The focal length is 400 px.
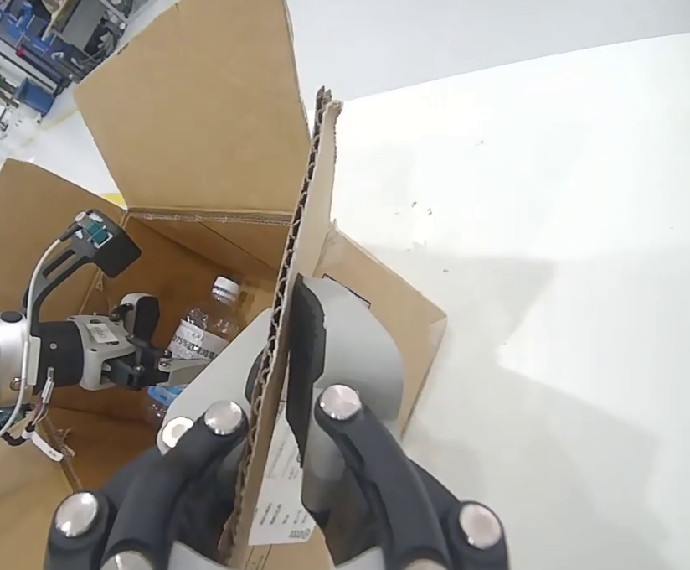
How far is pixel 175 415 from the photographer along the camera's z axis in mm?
83

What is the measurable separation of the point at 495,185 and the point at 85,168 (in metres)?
3.629

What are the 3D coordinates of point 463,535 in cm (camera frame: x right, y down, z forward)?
(2.0, 4.2, 6.7)

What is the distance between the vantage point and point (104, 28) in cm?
418.6

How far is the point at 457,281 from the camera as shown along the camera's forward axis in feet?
1.139

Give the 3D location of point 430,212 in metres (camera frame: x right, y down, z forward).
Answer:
(0.077, -0.067, 0.391)

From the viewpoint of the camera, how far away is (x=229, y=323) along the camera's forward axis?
1.397ft

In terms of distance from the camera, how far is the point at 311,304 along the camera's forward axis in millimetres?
108

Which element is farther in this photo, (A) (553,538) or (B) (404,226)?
(B) (404,226)

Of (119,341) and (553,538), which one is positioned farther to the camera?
(119,341)

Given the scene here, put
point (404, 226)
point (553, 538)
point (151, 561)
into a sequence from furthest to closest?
point (404, 226) > point (553, 538) > point (151, 561)

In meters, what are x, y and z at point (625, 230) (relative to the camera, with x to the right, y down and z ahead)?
(0.191, -0.037, 0.295)

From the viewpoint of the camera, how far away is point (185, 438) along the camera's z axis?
74mm

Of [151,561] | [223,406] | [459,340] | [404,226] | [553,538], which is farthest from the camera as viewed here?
[404,226]

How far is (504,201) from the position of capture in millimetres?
354

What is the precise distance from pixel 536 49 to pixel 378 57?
2.031 feet

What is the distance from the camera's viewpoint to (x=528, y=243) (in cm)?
32.9

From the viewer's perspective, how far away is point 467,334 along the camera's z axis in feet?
1.057

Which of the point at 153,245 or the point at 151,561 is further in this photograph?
the point at 153,245

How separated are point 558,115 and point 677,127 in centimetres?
8.5

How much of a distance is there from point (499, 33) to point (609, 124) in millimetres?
1257

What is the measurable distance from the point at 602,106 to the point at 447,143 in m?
0.127

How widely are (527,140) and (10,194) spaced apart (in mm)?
445
